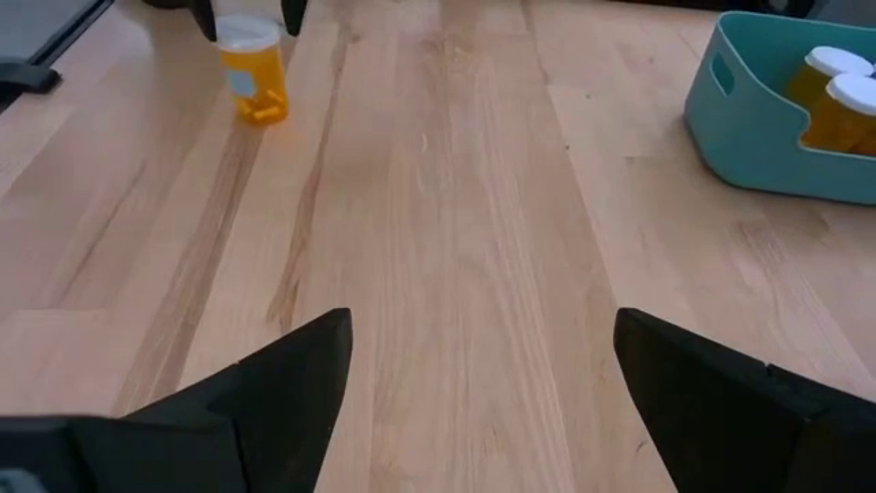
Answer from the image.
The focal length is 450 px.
the teal bin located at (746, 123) forward distance from tips along the tool axis (inches)	8.7
the orange medicine bottle located at (831, 62) forward distance from tips along the tool axis (inches)	10.8
the white cap located at (248, 33) forward distance from tips along the tool axis (inches)	9.0
TCP lateral offset to the white cap located at (248, 33) (inches; positive means right)	-5.5
the orange medicine bottle located at (831, 62) left or right of hand	right
